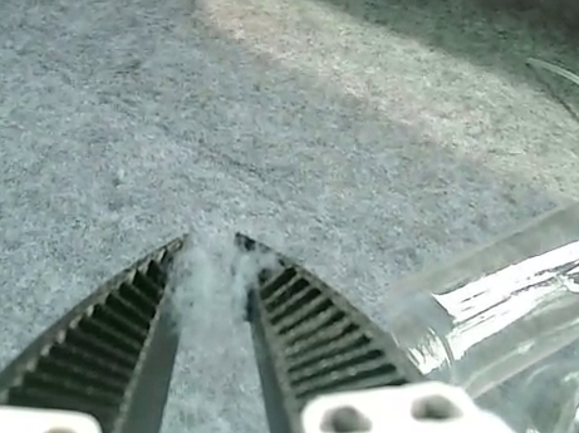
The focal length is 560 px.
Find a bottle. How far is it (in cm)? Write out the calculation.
Position in the image: (476, 319)
Edge pixels: (494, 242), (547, 357)
Size in pixels = sqrt((547 - 494)**2 + (357 - 242)**2) = 127 px
Actual size ~ 4.8 cm
Distance from the camera = focal length * actual size / size in pixels = 560 * 4.8 / 127 = 21.2 cm
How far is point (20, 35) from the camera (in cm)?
30.4
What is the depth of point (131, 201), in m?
0.241
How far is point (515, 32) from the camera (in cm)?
33.2
